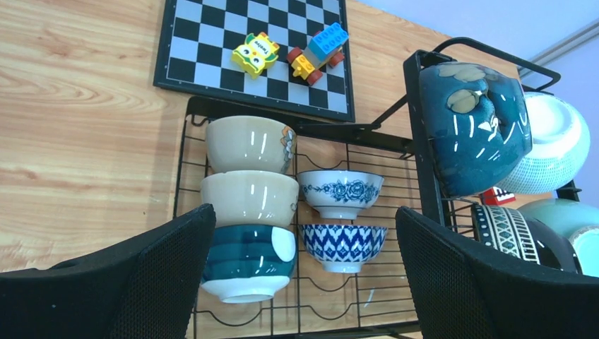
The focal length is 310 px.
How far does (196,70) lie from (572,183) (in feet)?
1.595

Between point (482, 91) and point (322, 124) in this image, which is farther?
point (322, 124)

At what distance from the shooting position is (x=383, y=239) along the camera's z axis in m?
0.377

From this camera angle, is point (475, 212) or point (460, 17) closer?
point (475, 212)

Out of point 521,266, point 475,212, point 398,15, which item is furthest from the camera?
point 398,15

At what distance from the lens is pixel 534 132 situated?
27.7cm

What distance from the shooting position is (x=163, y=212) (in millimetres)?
384

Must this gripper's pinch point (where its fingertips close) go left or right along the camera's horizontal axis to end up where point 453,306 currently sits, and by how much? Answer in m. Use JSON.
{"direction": "right", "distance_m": 0.045}

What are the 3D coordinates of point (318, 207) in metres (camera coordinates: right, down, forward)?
(0.018, 0.045, 0.396)

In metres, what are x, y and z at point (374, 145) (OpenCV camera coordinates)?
(0.116, -0.045, 0.514)

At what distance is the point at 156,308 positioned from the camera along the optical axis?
9.2 centimetres

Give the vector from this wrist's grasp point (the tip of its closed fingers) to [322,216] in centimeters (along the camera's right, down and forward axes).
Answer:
(2.4, 3.9, 25.3)

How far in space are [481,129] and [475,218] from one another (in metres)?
0.071

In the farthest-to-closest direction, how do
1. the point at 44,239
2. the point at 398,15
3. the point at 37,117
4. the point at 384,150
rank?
the point at 398,15
the point at 384,150
the point at 37,117
the point at 44,239

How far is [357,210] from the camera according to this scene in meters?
0.390

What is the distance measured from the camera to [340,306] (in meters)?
0.426

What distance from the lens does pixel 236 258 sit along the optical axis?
0.290 meters

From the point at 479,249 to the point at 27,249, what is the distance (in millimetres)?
422

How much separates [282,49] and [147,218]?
335 mm

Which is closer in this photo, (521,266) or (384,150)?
(521,266)

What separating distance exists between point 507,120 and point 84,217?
0.433 meters

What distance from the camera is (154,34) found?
1.475 feet

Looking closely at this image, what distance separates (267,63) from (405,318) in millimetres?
451

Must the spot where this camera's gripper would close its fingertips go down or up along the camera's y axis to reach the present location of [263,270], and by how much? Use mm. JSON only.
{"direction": "down", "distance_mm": 77}

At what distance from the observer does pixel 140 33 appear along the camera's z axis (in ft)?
1.448

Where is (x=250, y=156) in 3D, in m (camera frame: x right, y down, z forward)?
(-0.060, -0.018, 0.338)

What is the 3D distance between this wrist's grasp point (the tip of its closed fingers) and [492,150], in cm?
16.0
